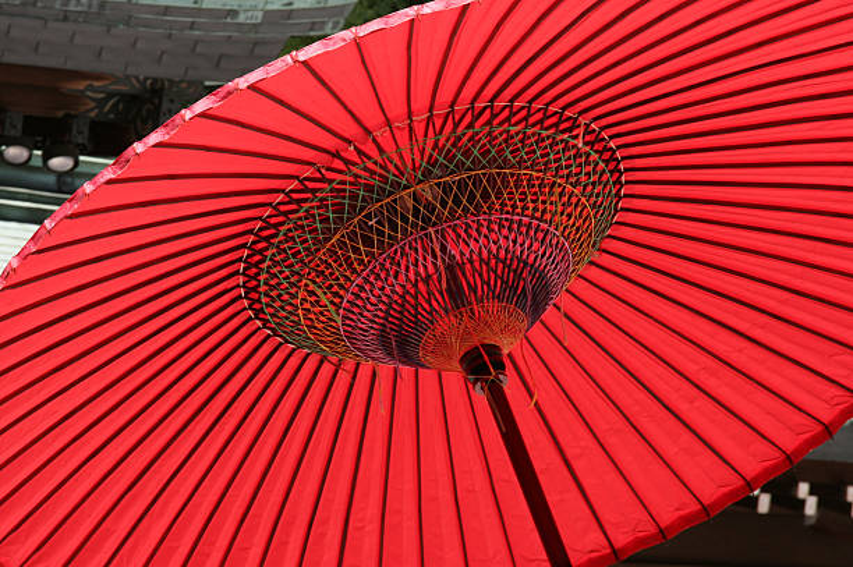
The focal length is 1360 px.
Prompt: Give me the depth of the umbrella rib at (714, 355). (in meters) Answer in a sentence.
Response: In camera coordinates, the umbrella rib at (714, 355) has a depth of 2.49m.

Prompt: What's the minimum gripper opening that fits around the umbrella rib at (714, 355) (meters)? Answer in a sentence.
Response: To grasp the umbrella rib at (714, 355), the gripper must open about 0.01m.

